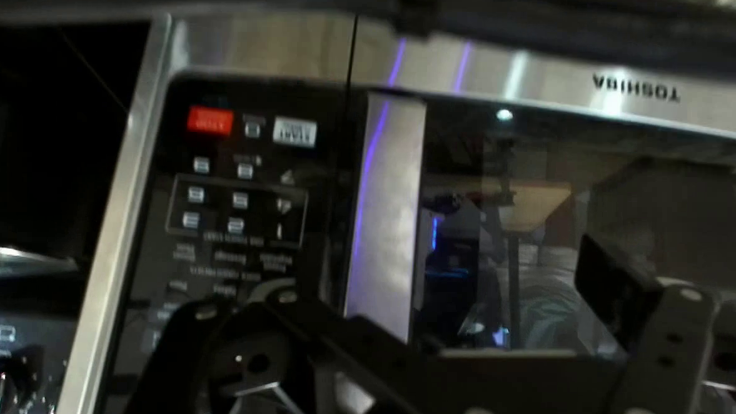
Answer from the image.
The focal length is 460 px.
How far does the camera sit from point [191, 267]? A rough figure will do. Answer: 20 centimetres
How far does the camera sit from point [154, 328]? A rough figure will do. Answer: 20 centimetres
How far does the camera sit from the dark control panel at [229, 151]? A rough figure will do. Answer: 22 centimetres
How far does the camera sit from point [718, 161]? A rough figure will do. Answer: 25 centimetres
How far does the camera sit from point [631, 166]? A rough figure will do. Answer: 24 centimetres
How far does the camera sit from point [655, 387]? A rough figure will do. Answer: 8 centimetres
